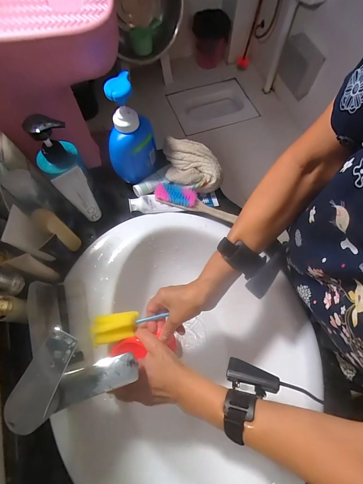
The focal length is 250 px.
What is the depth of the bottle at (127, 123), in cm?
48.8
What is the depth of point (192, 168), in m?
0.509
